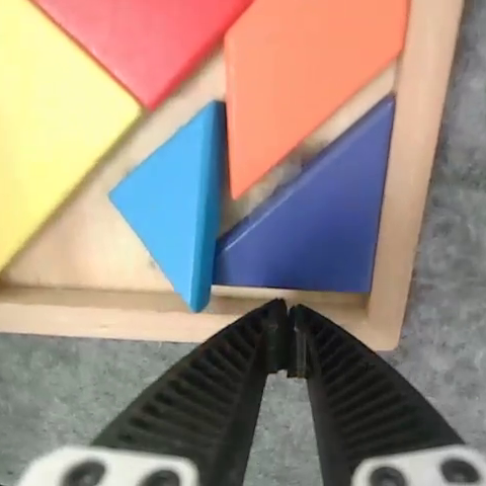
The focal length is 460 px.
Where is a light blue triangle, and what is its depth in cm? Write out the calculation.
Pixel: (181, 203)
Edges: (109, 194), (222, 208)
Apparent size = sqrt((222 - 109)**2 + (208 - 194)**2) = 114 px
Actual size ~ 2.7 cm
Depth = focal length * actual size / apparent size = 460 * 2.7 / 114 = 10.9 cm
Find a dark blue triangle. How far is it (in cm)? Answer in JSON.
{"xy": [317, 228], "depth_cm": 11.8}
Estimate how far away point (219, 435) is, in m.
0.08
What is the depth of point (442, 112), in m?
0.11
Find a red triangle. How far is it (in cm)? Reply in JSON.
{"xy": [141, 34], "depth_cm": 9.6}
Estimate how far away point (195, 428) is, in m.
0.08
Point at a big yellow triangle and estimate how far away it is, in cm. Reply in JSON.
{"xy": [38, 122], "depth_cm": 10.5}
